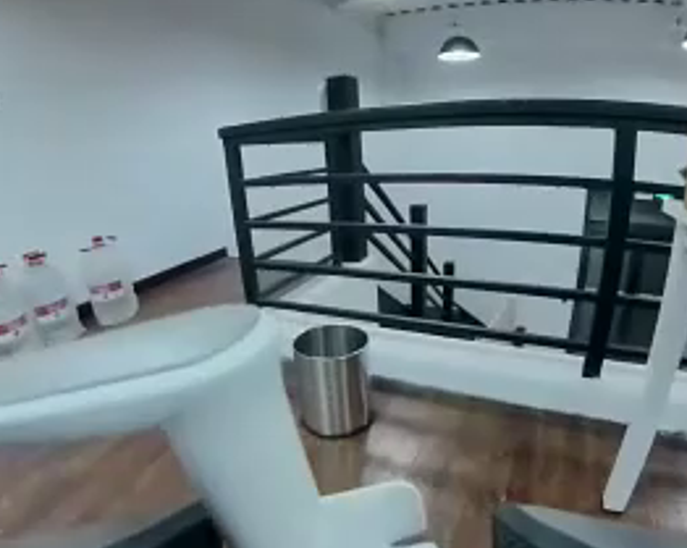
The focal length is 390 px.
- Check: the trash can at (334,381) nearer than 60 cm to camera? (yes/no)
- no
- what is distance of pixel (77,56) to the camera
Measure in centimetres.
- approximately 209 cm
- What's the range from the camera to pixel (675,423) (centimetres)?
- approximately 101 cm
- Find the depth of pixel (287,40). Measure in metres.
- approximately 3.93 m
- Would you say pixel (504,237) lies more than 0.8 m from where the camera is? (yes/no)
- yes
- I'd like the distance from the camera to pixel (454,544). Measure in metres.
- approximately 0.79 m
